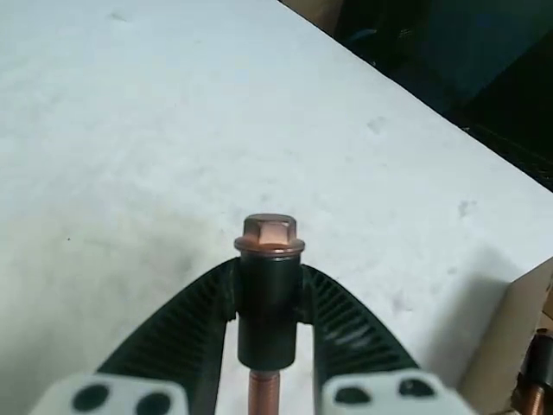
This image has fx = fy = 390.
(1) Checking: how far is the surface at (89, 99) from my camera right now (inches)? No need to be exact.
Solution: Somewhere near 11in.
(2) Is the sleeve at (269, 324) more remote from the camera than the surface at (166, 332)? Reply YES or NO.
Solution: YES
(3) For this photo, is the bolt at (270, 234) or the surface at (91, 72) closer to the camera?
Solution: The bolt at (270, 234), it seems.
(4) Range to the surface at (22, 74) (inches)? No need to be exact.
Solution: Depth: 10in.
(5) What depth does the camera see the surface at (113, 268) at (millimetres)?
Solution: Around 203mm.
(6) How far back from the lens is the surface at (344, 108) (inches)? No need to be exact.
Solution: 15in, roughly.
